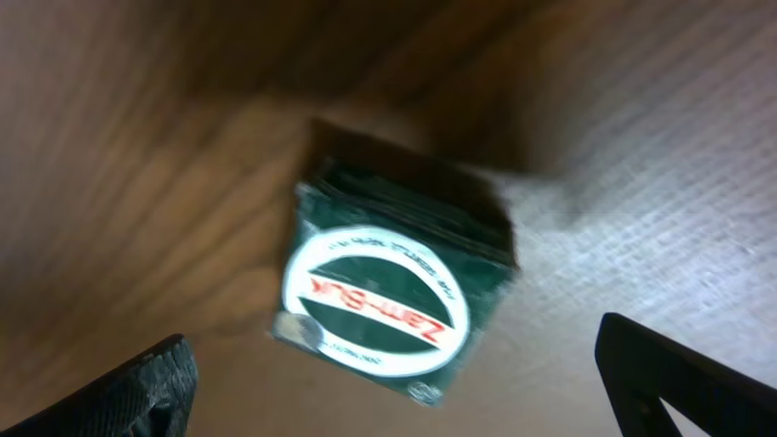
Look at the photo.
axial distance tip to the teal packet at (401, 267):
23 mm.
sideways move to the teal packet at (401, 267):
Right: 5 mm.
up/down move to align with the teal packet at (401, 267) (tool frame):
Up: 12 mm.
